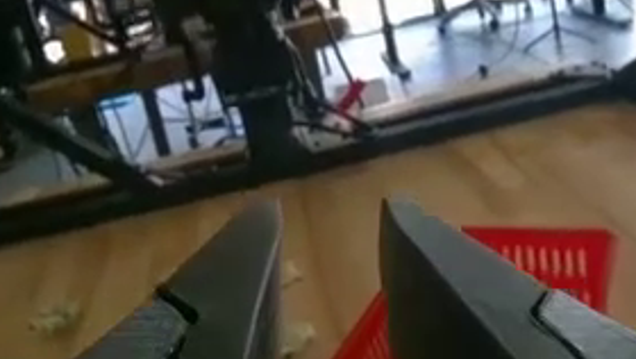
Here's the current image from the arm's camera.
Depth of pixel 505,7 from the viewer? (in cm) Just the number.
432.0
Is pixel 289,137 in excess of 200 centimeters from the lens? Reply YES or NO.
NO
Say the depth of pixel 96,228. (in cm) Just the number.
76.3
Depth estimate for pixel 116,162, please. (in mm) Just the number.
755
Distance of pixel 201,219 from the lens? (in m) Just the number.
0.719
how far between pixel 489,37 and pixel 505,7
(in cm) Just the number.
28.0
